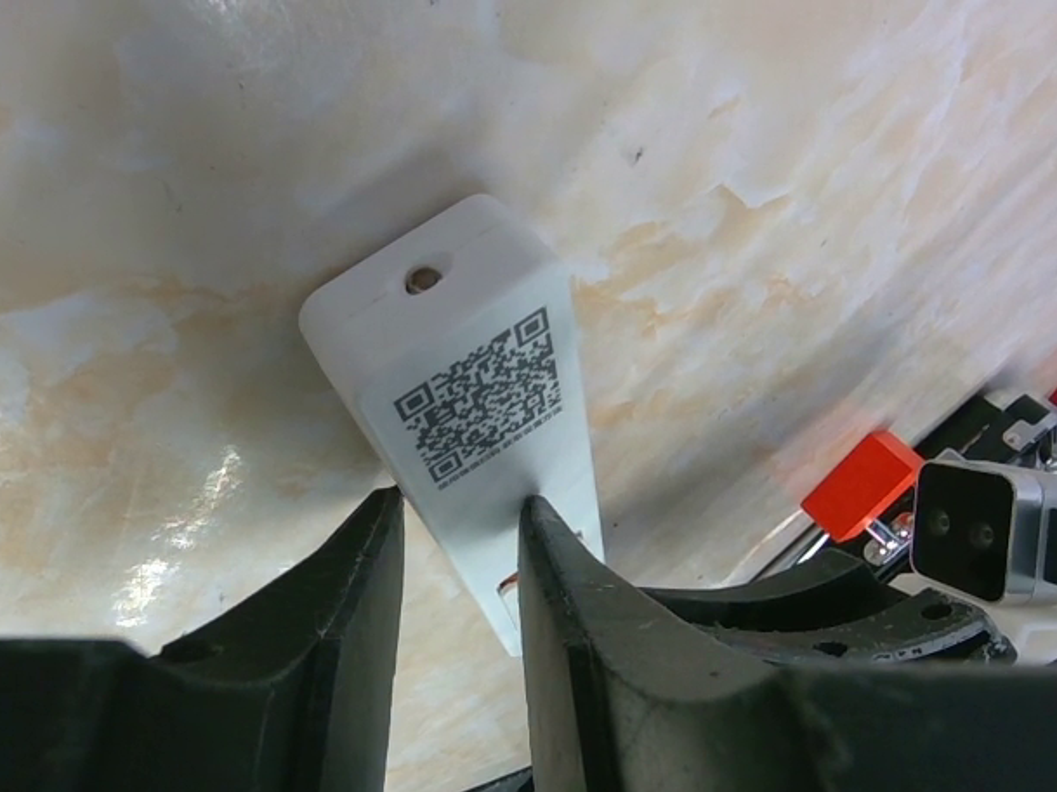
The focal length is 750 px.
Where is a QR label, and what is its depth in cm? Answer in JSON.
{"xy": [486, 400], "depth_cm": 11.3}
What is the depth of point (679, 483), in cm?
25.3
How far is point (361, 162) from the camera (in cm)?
9.7
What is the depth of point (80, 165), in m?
0.079
